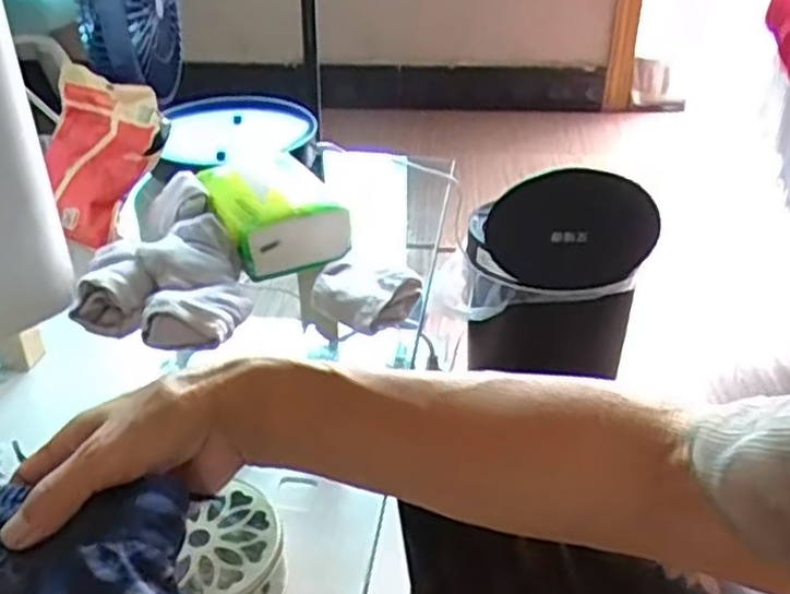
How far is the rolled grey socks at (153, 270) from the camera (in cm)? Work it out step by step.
Edge pixels: (71, 319), (203, 190)
True size ≈ 15.4 cm
Apparent size = √((203 − 71)² + (319 − 190)²) = 185 px
Focal length ≈ 810 px
Depth = focal length × true size ÷ apparent size = 810 × 15.4 ÷ 185 = 67.4 cm
